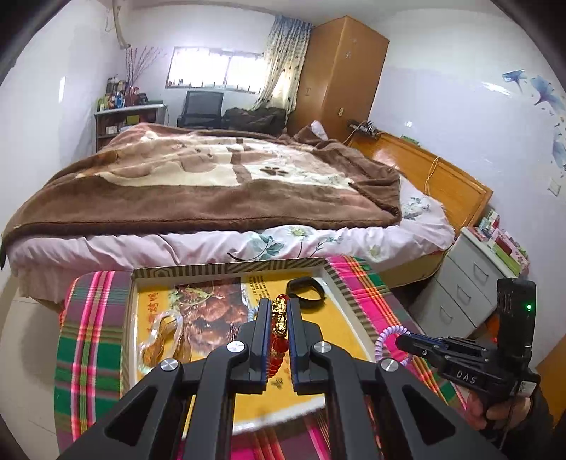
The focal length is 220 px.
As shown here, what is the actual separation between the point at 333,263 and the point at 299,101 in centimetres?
234.6

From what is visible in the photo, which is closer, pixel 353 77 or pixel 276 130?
pixel 353 77

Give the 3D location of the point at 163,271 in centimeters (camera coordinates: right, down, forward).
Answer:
(-17.2, 3.5, 28.6)

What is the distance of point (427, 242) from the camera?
2.685ft

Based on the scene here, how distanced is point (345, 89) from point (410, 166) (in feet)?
3.22

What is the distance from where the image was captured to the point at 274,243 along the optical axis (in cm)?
53.8

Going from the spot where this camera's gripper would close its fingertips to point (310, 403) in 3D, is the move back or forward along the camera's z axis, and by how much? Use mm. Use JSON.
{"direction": "forward", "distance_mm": 77}

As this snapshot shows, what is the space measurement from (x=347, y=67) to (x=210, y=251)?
2.12m

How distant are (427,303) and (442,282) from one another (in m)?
0.15

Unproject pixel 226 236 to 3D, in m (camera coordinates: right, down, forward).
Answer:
(-0.128, -0.025, 0.500)

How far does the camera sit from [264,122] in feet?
6.57

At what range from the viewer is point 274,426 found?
180 millimetres

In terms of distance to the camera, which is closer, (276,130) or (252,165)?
(252,165)

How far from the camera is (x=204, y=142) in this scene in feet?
3.85

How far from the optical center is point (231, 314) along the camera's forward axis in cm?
28.6

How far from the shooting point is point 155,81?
1575 millimetres

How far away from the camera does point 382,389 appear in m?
0.05

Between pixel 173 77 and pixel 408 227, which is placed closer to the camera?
pixel 408 227

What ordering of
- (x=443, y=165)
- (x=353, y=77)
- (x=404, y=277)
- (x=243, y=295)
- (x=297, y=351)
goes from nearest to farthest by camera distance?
(x=297, y=351), (x=243, y=295), (x=404, y=277), (x=443, y=165), (x=353, y=77)

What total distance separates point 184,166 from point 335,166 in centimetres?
102.5

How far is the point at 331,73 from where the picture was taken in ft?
4.87

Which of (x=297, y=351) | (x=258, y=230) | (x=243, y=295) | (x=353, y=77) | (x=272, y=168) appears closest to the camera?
(x=297, y=351)

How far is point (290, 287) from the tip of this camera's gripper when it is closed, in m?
0.21

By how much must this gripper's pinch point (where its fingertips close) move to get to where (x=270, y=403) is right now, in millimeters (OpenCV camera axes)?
(-11, 141, 70)

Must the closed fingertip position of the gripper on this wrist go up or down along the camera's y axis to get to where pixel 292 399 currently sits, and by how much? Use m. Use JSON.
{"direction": "down", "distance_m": 0.142}

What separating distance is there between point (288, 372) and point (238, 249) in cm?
31.6

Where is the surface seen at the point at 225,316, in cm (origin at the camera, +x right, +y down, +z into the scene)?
(-7.5, 9.4, 28.2)
